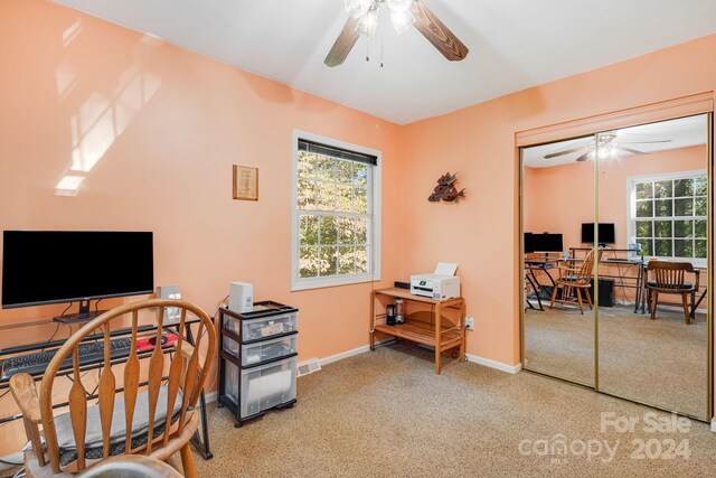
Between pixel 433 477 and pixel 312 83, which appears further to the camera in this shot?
pixel 312 83

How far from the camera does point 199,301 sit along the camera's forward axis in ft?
8.34

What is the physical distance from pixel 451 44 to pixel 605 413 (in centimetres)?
265

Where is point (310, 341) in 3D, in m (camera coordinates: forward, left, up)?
(3.22, 0.44, -0.96)

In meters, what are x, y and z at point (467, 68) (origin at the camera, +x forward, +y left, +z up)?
(2.73, -0.86, 1.34)

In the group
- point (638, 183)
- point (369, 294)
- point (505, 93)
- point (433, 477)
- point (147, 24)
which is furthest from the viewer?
point (369, 294)

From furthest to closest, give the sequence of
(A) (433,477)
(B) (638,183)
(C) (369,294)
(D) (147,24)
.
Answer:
(C) (369,294) > (B) (638,183) > (D) (147,24) > (A) (433,477)

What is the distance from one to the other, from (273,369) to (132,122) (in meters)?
1.91

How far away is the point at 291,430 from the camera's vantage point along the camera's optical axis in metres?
2.23

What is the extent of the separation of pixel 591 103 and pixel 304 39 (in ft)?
7.44

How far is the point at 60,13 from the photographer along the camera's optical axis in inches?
79.6

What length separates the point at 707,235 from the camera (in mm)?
2342

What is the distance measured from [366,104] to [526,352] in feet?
9.29

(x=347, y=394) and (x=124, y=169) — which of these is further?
(x=347, y=394)

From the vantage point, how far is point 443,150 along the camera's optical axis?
3713 millimetres

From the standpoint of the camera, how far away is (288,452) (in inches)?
79.0

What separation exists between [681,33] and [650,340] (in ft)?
7.03

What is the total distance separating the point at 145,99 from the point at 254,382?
2046mm

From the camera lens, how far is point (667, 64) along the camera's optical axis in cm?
241

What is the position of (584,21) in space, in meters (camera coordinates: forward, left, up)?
(2.15, -1.41, 1.35)

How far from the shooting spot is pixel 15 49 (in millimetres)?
1892

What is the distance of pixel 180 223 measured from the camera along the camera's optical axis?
8.09ft

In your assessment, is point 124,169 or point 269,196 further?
point 269,196
